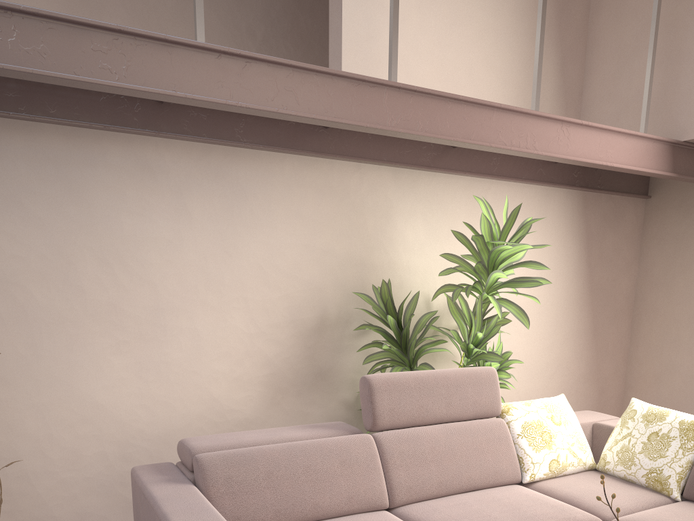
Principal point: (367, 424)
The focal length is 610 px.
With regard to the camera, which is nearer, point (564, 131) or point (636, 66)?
point (564, 131)

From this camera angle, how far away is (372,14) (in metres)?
3.48

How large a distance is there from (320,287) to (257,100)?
3.94ft

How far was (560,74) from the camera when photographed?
422 cm

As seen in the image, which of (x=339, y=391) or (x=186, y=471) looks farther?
(x=339, y=391)

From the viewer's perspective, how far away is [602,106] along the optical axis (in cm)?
422

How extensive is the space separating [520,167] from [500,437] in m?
2.05

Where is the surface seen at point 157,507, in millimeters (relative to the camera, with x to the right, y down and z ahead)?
(-733, 287, 2143)

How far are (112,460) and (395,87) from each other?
2.27 m

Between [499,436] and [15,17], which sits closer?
[15,17]

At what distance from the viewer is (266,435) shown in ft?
8.83

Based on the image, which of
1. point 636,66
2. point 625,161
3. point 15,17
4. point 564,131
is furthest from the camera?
point 636,66

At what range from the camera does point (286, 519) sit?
247 centimetres

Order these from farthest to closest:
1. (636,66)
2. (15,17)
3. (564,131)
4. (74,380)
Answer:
1. (636,66)
2. (564,131)
3. (74,380)
4. (15,17)

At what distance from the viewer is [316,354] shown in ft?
11.9

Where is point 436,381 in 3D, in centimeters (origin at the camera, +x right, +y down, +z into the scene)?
(33, -21, 297)

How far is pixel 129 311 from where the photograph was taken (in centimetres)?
307

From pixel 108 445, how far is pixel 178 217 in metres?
1.21

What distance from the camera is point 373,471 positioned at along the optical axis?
8.85 feet

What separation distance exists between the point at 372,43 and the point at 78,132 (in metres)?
1.74

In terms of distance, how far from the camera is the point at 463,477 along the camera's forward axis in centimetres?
291

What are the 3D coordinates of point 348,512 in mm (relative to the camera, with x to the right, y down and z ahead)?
(-81, 372, 2611)

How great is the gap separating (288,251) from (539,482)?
1.84m
